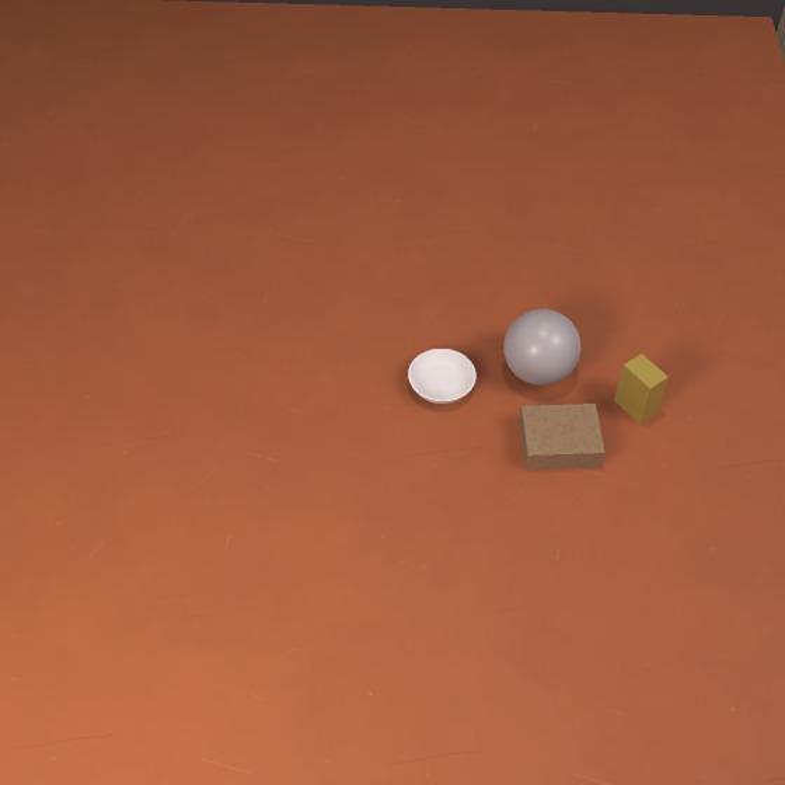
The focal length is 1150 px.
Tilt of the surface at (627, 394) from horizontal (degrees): 90
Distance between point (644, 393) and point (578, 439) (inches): 2.7
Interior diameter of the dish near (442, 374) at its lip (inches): 2.2
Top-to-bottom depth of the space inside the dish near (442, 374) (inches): 0.5
